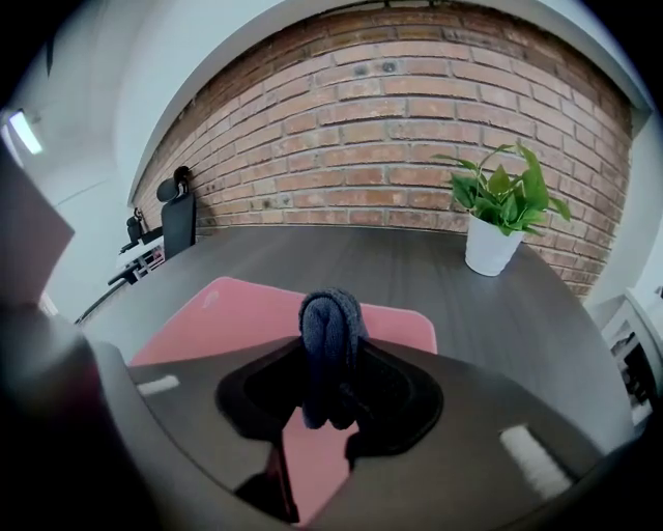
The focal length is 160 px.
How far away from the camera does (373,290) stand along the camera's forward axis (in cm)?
23.4

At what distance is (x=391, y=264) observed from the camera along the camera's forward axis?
28.6cm

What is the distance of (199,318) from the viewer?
20.4cm

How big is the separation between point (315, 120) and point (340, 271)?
424 mm

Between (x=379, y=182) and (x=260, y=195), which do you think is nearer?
(x=379, y=182)

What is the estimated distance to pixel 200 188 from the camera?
665 millimetres

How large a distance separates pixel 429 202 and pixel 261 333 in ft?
1.54

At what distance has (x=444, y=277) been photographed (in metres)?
0.23

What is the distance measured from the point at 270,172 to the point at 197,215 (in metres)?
0.71

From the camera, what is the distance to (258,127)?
413mm

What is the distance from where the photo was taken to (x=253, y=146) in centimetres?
45.7

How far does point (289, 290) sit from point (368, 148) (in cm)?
39.5

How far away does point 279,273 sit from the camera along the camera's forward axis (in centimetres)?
30.1

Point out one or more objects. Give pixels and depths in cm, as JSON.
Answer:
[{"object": "cloth", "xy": [332, 347], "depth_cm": 7.7}, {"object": "brick wall", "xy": [374, 134], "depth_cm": 33.2}]

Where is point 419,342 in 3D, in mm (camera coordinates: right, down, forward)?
(99, 95, 150)

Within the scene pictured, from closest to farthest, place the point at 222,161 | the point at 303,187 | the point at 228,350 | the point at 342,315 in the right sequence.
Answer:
the point at 342,315
the point at 228,350
the point at 303,187
the point at 222,161

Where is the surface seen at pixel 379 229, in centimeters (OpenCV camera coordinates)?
(14.0, -8.5, 43.9)

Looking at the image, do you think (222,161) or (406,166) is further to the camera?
(222,161)
